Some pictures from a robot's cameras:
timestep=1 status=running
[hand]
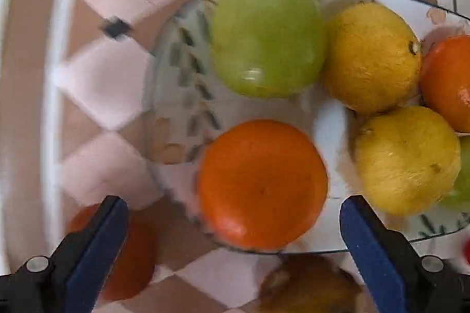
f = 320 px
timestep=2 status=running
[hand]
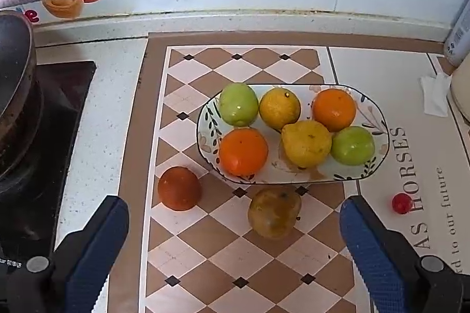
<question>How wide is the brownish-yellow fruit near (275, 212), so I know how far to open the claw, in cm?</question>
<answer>About 5.6 centimeters</answer>
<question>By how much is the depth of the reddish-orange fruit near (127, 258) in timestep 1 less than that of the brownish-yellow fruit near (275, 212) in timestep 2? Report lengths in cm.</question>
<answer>20.1 centimeters</answer>
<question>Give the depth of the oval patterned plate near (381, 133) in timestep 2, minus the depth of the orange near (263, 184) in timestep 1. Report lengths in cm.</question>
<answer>30.1 centimeters</answer>
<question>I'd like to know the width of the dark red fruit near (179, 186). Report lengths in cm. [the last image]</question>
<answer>About 5.6 centimeters</answer>
